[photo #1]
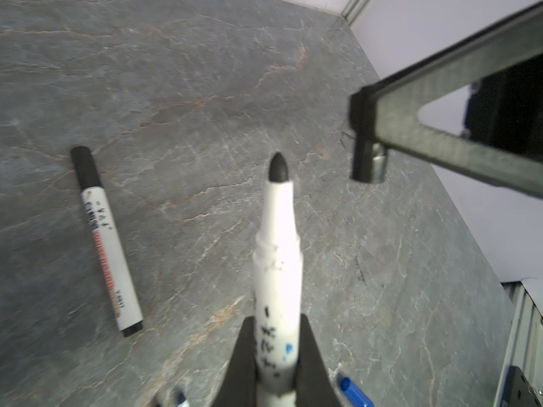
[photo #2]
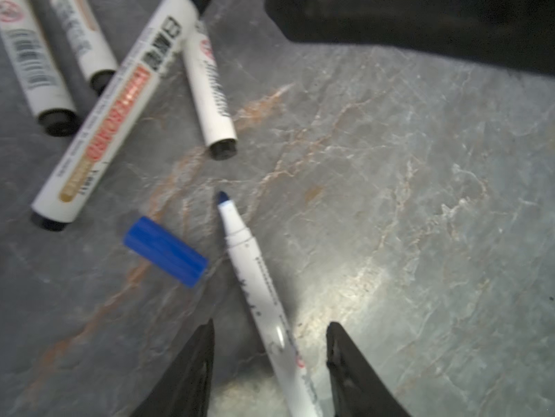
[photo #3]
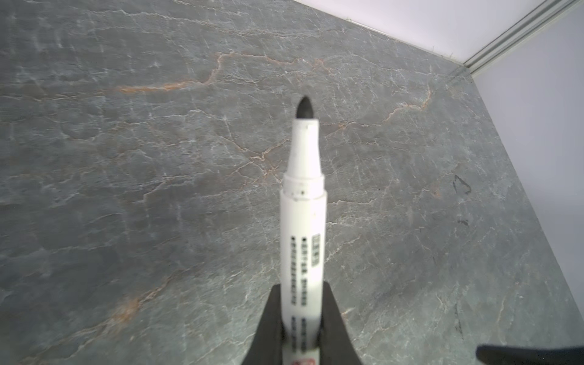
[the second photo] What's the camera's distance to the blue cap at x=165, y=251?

0.097 m

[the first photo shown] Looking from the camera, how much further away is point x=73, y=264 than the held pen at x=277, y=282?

0.104 m

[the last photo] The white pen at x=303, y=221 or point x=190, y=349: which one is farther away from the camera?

point x=190, y=349

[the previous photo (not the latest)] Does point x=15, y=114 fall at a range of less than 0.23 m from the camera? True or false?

true

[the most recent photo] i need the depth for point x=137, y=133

0.175 m

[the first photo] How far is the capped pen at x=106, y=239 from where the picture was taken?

0.163 m

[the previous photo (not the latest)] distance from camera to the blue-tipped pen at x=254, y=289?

0.105 m

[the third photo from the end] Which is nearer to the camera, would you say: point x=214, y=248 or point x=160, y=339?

point x=160, y=339

